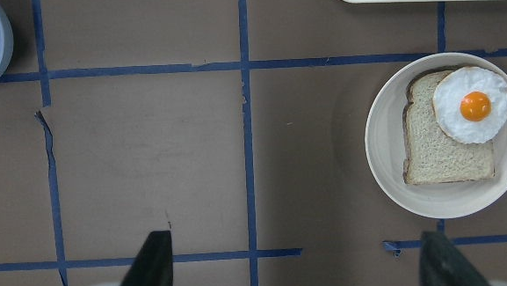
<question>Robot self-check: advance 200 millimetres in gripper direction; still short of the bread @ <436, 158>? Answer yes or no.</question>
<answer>Yes.</answer>
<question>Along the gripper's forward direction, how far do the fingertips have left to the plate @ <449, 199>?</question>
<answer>Measured along the approach axis, the fingertips are short of the plate @ <449, 199> by 33.5 centimetres.</answer>
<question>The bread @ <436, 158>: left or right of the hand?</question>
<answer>The lateral correction needed for the bread @ <436, 158> is to the right.</answer>
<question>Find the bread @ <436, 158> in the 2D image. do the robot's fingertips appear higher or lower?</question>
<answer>The robot's fingertips are lower in the 2D image.</answer>
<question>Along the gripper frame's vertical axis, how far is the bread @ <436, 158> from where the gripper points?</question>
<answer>The gripper's vertical error to the bread @ <436, 158>, expressed in its own frame, is 5.6 centimetres down.</answer>
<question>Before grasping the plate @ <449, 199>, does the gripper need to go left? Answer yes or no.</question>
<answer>No.</answer>
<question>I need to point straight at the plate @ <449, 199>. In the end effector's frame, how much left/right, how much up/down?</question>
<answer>The sideways and vertical offset from the gripper's axis to the plate @ <449, 199> is 21.7 centimetres right and 11.0 centimetres down.</answer>
